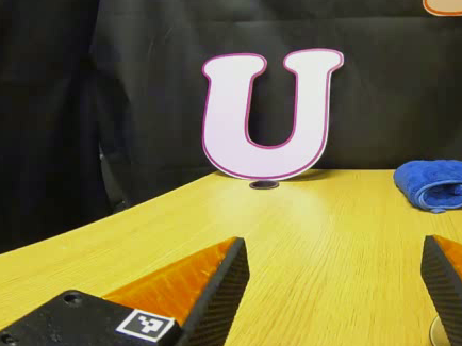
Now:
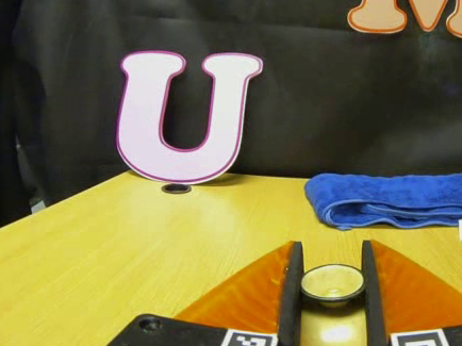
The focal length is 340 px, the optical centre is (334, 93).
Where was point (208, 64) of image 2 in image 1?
[289, 62]
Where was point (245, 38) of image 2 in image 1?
[323, 34]
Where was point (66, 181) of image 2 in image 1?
[151, 185]
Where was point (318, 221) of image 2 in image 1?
[411, 206]
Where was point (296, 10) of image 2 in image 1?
[371, 1]
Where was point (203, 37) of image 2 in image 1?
[282, 36]
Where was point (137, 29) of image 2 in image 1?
[216, 34]
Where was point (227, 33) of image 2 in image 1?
[304, 30]
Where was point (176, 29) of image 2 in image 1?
[254, 31]
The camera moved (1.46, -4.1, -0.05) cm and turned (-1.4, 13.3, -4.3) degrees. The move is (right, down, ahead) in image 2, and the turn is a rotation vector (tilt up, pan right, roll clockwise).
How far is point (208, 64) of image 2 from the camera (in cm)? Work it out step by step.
Same point in image 1: (289, 62)
Lens distortion: too large to triangulate
Depth by eye: about 72.1 cm
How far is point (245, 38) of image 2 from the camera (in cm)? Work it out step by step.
Same point in image 1: (323, 34)
Lens distortion: too large to triangulate
Depth by eye: about 72.8 cm
